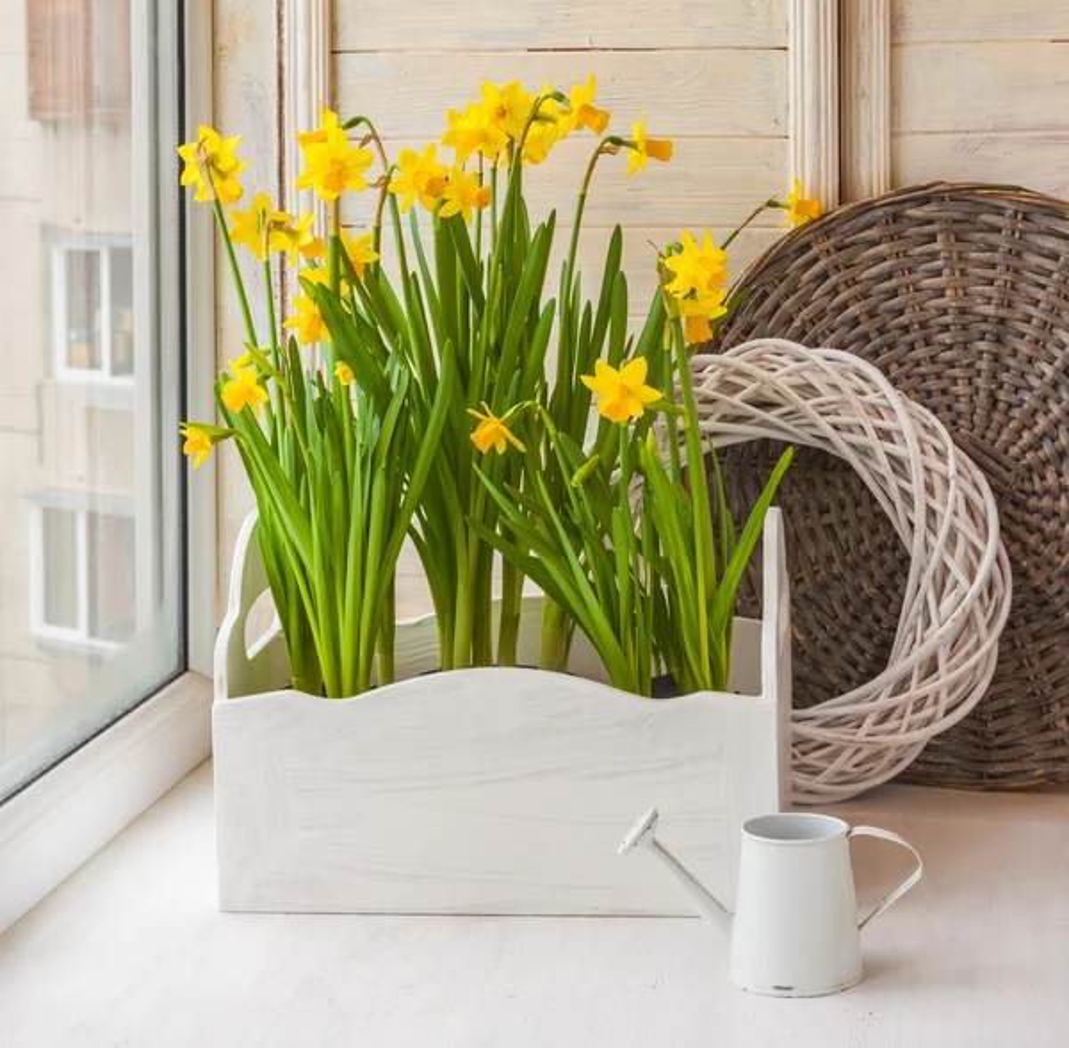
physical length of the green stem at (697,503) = 0.2 m
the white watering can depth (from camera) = 1.3 m
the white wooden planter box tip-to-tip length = 0.3 m
